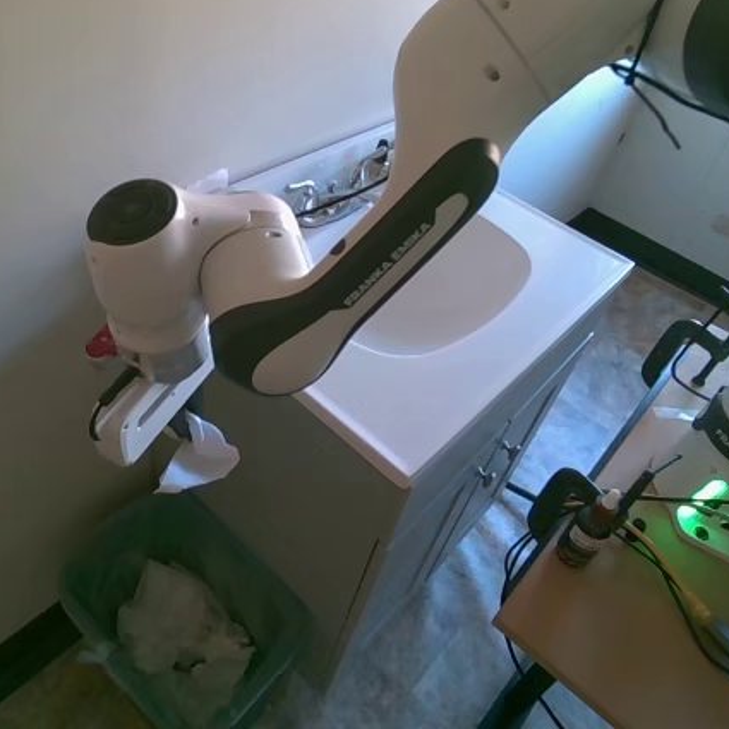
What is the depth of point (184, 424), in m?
0.73
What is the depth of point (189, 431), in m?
0.75
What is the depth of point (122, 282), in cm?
51.7
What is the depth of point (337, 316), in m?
0.49
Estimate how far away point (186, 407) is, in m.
0.72
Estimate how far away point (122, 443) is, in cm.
61.6
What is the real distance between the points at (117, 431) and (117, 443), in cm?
1.6
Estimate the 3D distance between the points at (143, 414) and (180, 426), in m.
0.10
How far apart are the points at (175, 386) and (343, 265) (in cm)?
26.5
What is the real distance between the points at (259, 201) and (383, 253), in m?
0.14
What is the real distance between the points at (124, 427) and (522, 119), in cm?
41.6
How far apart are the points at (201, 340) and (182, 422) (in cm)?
15.7
